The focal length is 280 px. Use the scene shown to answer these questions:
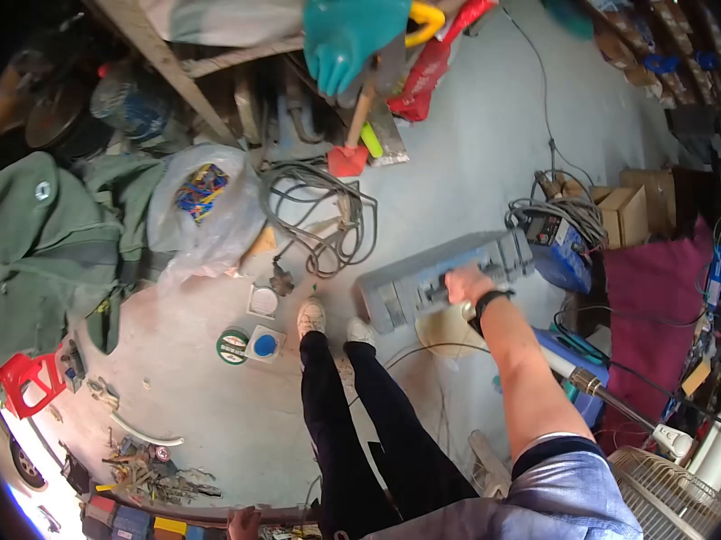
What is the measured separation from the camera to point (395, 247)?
2.919ft

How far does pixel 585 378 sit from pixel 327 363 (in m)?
0.670

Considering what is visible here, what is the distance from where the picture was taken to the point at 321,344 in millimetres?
793

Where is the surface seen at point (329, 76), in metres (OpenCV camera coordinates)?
(-0.050, -0.277, 0.326)

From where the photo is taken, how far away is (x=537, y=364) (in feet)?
0.825

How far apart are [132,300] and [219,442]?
0.683 metres

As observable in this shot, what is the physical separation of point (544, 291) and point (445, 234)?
0.637 meters

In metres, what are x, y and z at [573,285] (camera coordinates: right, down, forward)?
(0.854, 0.061, 0.872)

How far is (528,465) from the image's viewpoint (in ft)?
0.545

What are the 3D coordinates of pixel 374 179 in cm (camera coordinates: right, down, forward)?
(4.1, -28.3, 83.1)

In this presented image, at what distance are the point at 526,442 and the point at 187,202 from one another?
72.1 cm

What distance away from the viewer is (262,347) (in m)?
0.815

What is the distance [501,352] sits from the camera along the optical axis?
1.025 ft

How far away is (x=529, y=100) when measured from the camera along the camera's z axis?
914 mm

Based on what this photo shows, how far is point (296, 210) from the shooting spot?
0.785 m

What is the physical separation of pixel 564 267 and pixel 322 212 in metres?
0.879

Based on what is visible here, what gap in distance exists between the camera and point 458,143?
87.1cm

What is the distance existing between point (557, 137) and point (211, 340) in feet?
5.527
